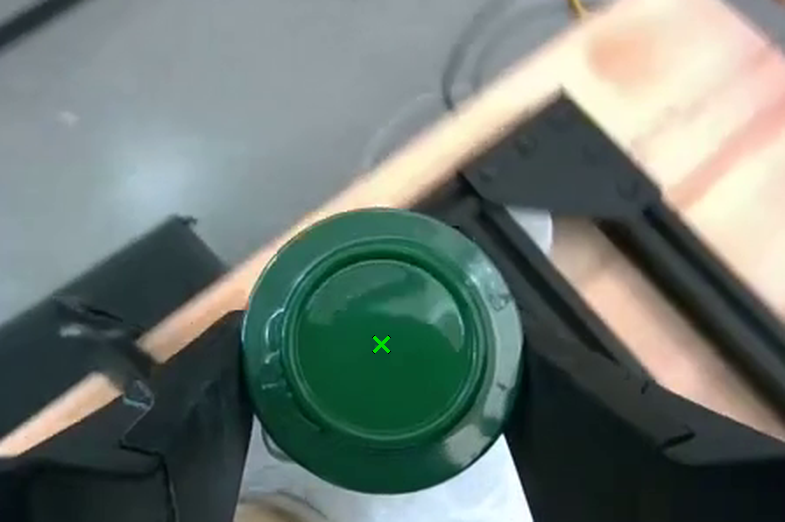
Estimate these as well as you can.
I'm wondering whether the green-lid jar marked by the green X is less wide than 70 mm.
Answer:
Yes
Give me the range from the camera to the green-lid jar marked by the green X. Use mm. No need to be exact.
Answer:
87 mm
